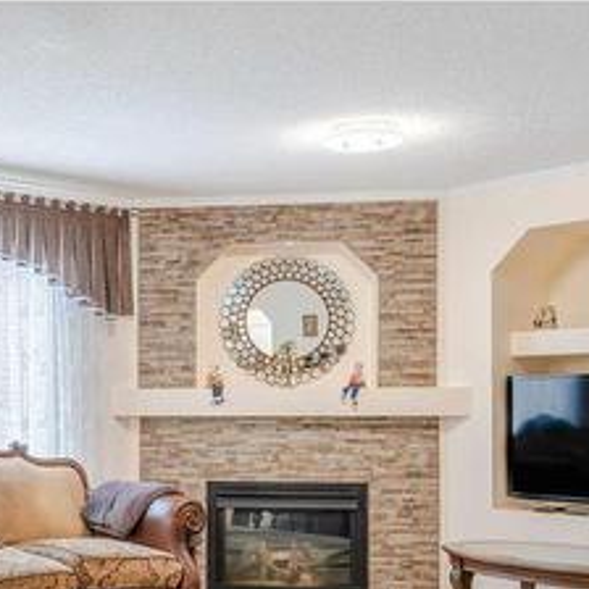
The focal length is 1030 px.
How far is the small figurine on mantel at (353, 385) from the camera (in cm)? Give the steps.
Edge pixels: (361, 363), (347, 405)
True size ≈ 24.1 cm
Apparent size = √((361 − 347)² + (405 − 363)²) = 44 px
Depth = focal length × true size ÷ apparent size = 1030 × 24.1 ÷ 44 = 564.2 cm
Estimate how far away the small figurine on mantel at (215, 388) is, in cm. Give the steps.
Edge pixels: (216, 366), (216, 406)
True size ≈ 22.2 cm
Apparent size = 406 − 366 = 40 px
Depth = focal length × true size ÷ apparent size = 1030 × 22.2 ÷ 40 = 571.6 cm
